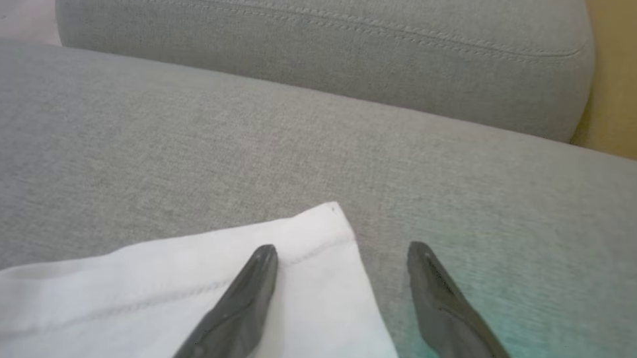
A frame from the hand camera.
Query: Please give distance of the white sleeve at (x=178, y=294) from pixel (x=571, y=135).
[A] 380 mm [B] 1424 mm [C] 736 mm
Result: A
Query: Is pixel (x=190, y=169) less than 230 mm out from the lens?
[A] No [B] Yes
Result: B
Query: Determine the distance from pixel (x=585, y=244) to pixel (x=1, y=139).
[A] 169 mm [B] 244 mm
Result: B
Query: Could you estimate how far pixel (x=365, y=122) is from the camera?
[A] 266 mm [B] 624 mm [C] 173 mm [D] 407 mm
Result: C
Query: How far apart, point to point, are pixel (x=513, y=68) and pixel (x=365, y=122)?
[A] 92 mm [B] 375 mm [C] 186 mm
Result: C
Query: What's the distance to the white sleeve at (x=178, y=294) from the camera position?
[A] 177 mm [B] 330 mm [C] 95 mm
Result: C
Query: Which is farther away in this picture, pixel (x=513, y=68) or pixel (x=1, y=139)?
[A] pixel (x=1, y=139) [B] pixel (x=513, y=68)
Result: B
Query: Pixel (x=585, y=244) and pixel (x=420, y=6): how much farther off is the second one?
[A] 92 mm [B] 168 mm [C] 309 mm [D] 567 mm
Result: B
